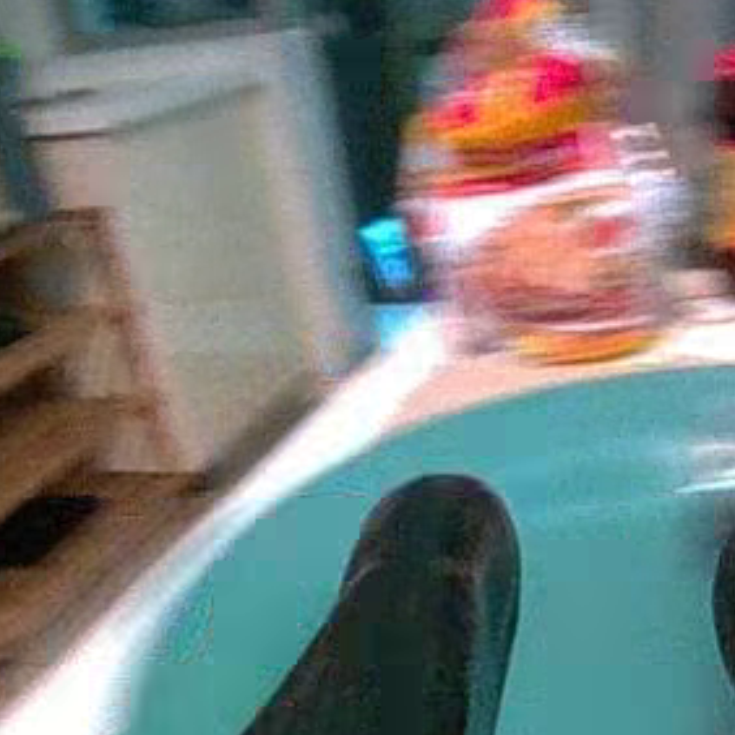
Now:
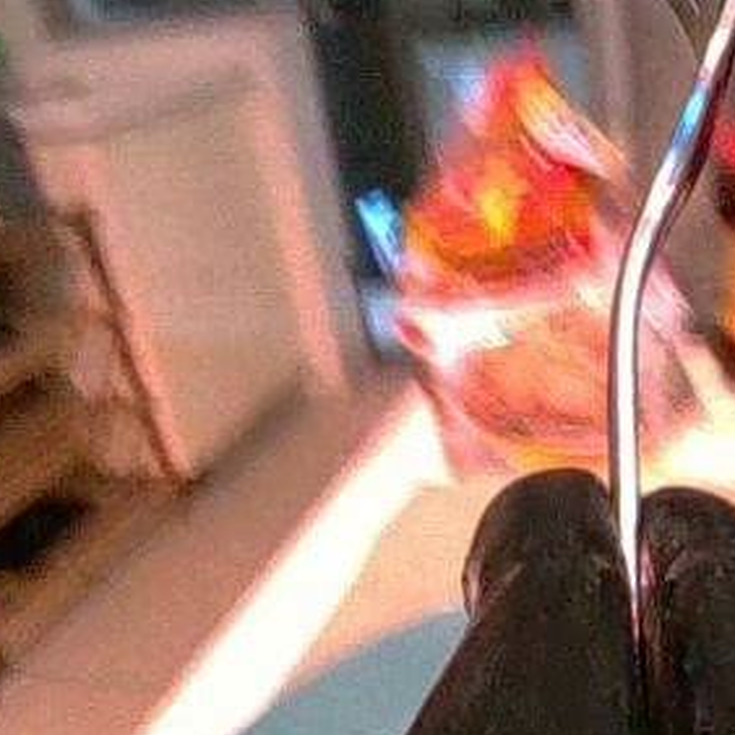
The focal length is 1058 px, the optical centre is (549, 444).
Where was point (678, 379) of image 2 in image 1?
[674, 275]
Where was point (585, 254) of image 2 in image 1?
[585, 147]
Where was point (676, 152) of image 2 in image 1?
moved
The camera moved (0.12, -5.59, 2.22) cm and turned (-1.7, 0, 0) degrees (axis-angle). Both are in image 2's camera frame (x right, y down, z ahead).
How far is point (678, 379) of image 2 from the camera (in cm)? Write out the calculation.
Match in image 1: (674, 275)
Lens distortion: small
With the camera's turn undone = (674, 275) rotated by (1.7, 0, 0) degrees = (675, 243)
Parallax in y = 243 − 379 = -136 px
Pixels from centre = 243 − 444 = -201 px
Depth = (focal length × move down − pixels from centre × move ahead) ÷ parallax = (1058 × (-5.59) − (-201) × 2.22) ÷ (-136) = (-5914.22 − (-446.22)) ÷ (-136) = -5468 ÷ (-136) = 40.2 cm
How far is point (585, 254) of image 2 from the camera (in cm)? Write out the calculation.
Match in image 1: (585, 147)
Lens distortion: small
With the camera's turn undone = (585, 147) rotated by (1.7, 0, 0) degrees = (585, 113)
Parallax in y = 113 − 254 = -141 px
Pixels from centre = 113 − 444 = -331 px
Depth = (focal length × move down − pixels from centre × move ahead) ÷ parallax = (1058 × (-5.59) − (-331) × 2.22) ÷ (-141) = (-5914.22 − (-734.82)) ÷ (-141) = -5179.4 ÷ (-141) = 36.7 cm
